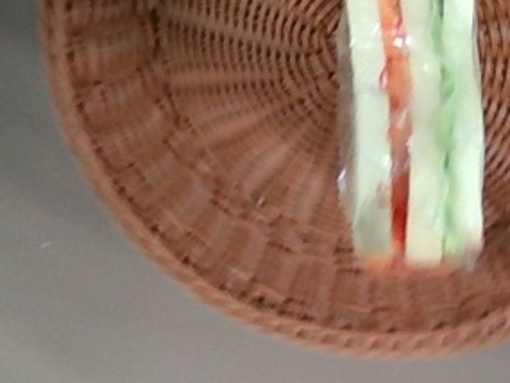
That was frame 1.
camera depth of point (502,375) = 15.6 inches
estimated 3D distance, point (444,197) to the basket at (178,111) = 7.1 inches
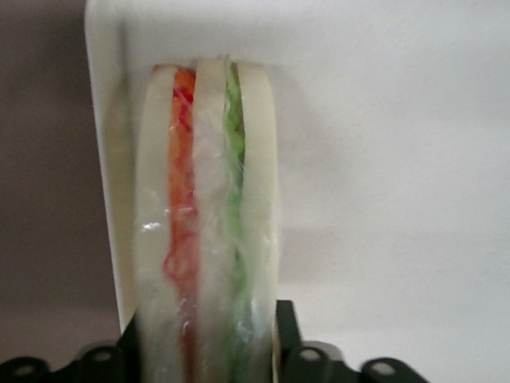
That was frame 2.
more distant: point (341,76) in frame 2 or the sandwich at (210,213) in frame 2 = point (341,76) in frame 2
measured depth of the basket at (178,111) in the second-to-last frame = 14.8 inches
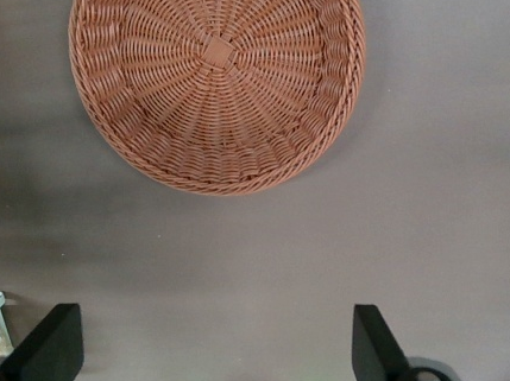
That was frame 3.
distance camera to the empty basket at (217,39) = 18.8 inches
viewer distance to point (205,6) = 18.4 inches
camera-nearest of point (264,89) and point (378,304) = point (264,89)
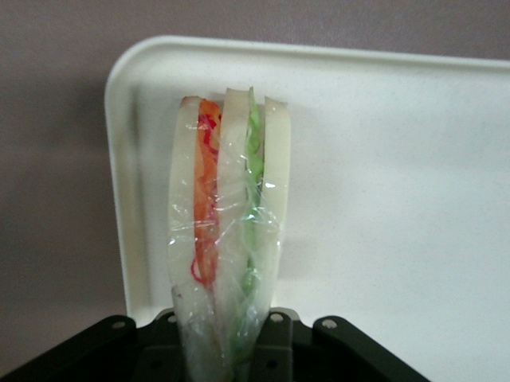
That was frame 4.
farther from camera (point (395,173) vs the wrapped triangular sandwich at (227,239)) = point (395,173)
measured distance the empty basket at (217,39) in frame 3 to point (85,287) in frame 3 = 14.8 inches
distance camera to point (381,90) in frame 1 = 9.9 inches
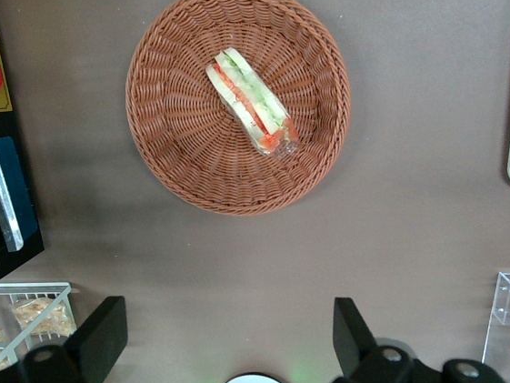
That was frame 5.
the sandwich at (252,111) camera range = 15.7 inches
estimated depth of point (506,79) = 18.0 inches
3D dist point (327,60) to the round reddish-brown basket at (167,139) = 9.8 inches
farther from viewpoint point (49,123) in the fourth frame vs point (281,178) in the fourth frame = point (49,123) in the fourth frame
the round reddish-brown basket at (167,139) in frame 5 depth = 20.2 inches
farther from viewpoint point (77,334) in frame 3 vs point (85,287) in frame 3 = point (85,287) in frame 3
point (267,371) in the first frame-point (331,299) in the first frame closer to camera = point (331,299) in the first frame
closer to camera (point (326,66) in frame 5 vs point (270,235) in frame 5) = point (326,66) in frame 5
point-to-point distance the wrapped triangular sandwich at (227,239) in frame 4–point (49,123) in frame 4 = 5.0 inches
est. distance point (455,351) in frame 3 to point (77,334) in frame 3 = 23.5 inches
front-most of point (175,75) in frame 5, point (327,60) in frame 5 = point (327,60) in frame 5
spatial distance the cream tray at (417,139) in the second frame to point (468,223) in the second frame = 2.1 inches
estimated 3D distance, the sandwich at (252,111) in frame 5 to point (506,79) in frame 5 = 13.6 inches
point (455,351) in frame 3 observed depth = 24.5 inches
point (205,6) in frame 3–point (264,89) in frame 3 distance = 4.1 inches
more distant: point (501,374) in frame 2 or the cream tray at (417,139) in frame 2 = point (501,374) in frame 2
